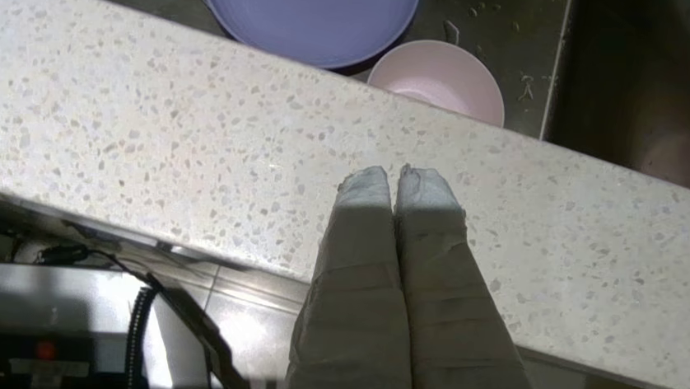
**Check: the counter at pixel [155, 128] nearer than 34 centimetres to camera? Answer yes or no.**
yes

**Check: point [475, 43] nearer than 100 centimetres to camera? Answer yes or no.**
yes

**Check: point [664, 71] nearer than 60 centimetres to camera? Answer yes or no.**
yes

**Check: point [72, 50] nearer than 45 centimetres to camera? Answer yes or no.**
yes

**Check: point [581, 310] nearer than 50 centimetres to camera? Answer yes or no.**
yes

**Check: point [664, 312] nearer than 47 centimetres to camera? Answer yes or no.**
yes

